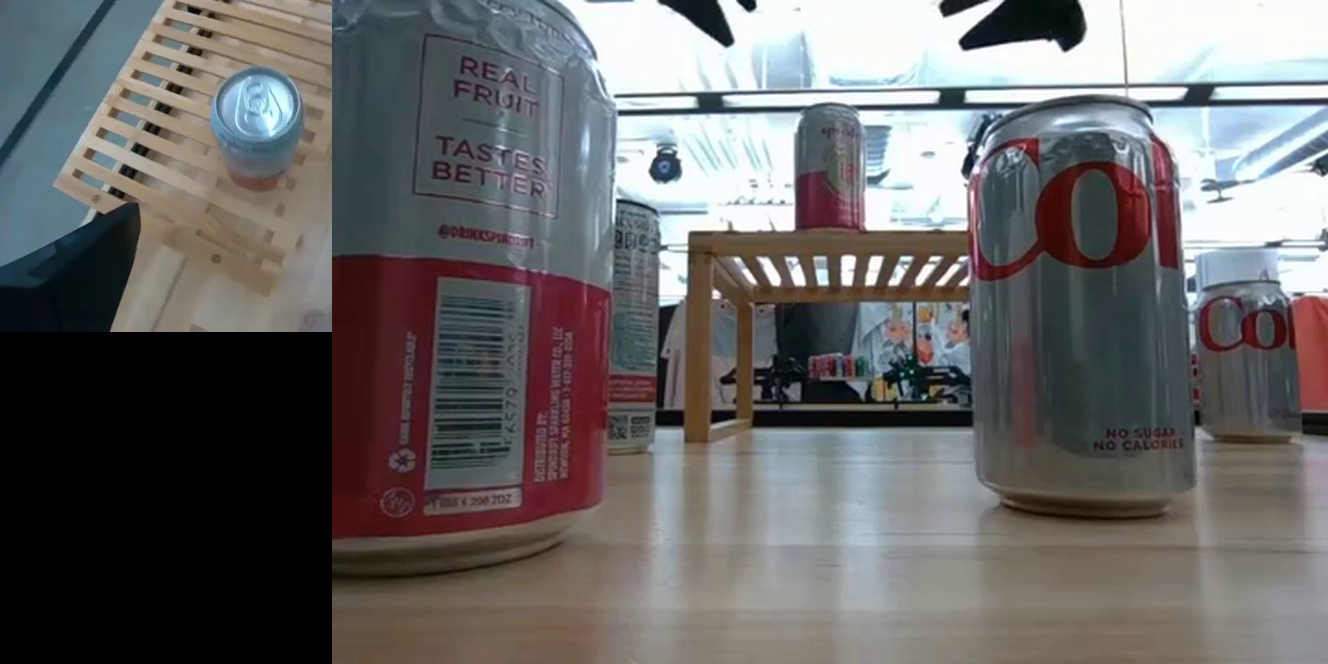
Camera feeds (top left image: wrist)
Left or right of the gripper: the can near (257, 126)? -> right
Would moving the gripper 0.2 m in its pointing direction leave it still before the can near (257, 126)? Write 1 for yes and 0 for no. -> 0
